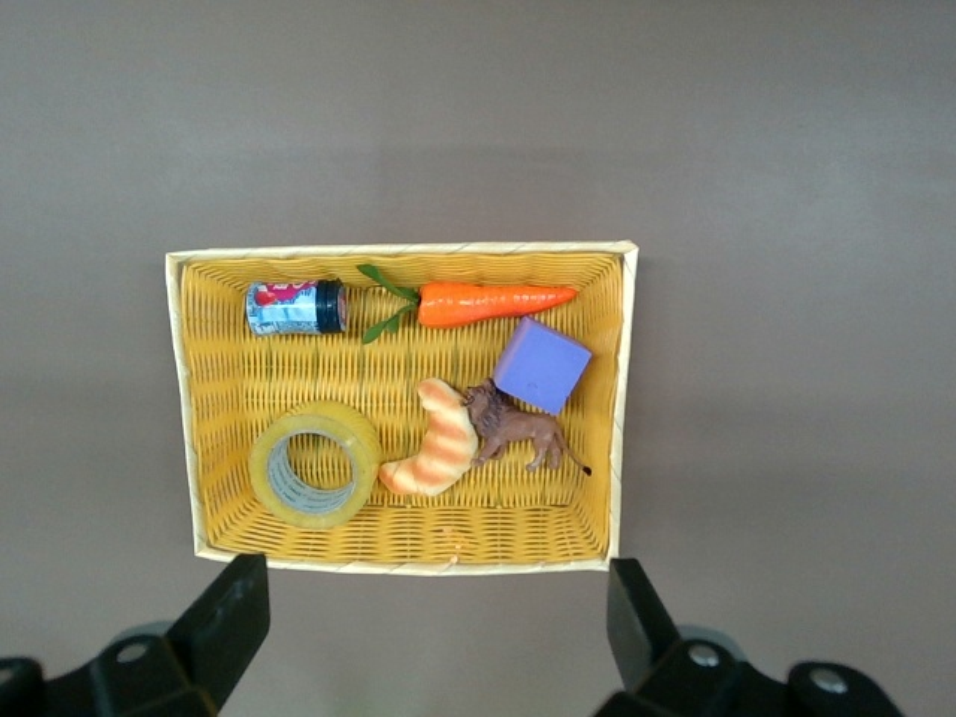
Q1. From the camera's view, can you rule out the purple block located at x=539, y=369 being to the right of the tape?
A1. no

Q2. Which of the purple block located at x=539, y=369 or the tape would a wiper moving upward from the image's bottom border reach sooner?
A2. the tape

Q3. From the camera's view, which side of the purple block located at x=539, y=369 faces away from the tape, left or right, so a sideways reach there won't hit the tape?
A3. right

